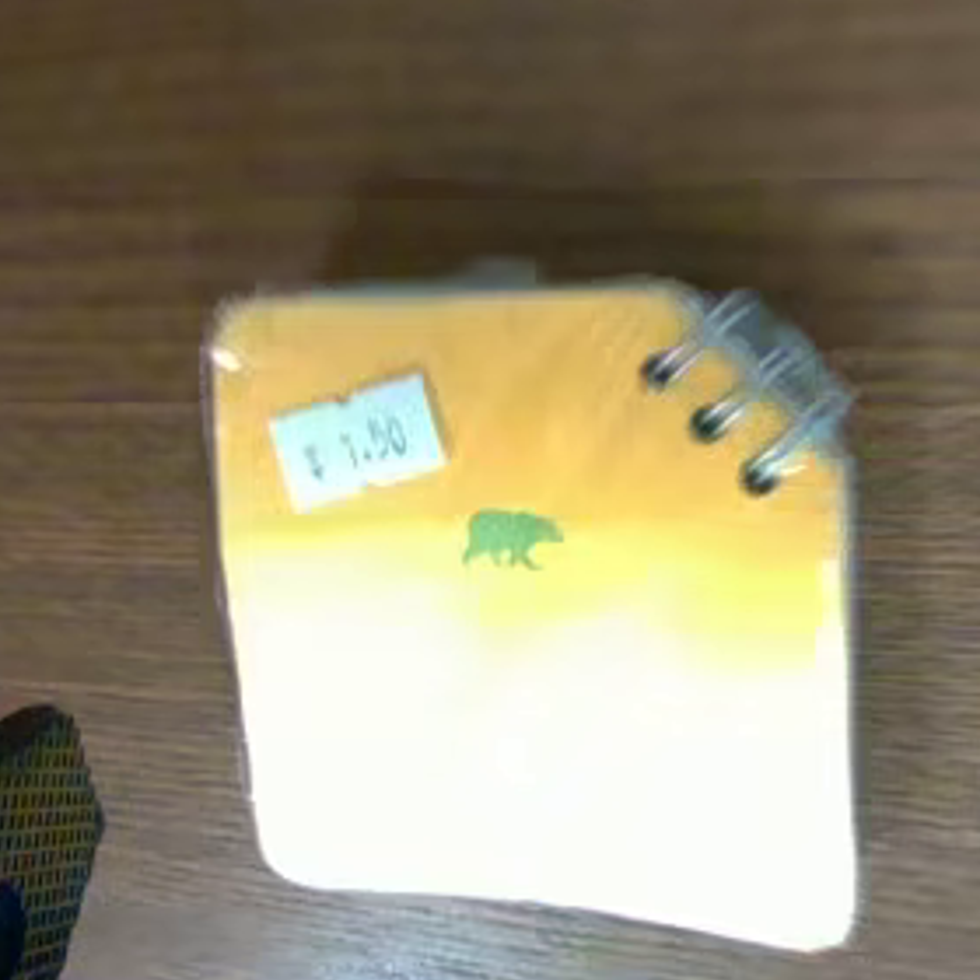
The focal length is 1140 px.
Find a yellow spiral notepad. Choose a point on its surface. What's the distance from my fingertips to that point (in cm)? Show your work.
Where the fingertips would meet: at (638, 765), depth ≈ 9.5 cm
Yellow spiral notepad: at (533, 467), depth ≈ 13.4 cm
Forward = object depth − fingertip depth = 13.4 − 9.5 = 3.9 cm
Right of the fingertips ≈ -1.3 cm
Down from the fingertips ≈ -2.1 cm
Distance = √(forward² + right² + down²) = √(3.9² + (-1.3)² + (-2.1)²) = 4.6 cm
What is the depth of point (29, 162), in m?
0.175
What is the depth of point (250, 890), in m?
0.178
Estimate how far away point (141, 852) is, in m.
0.184
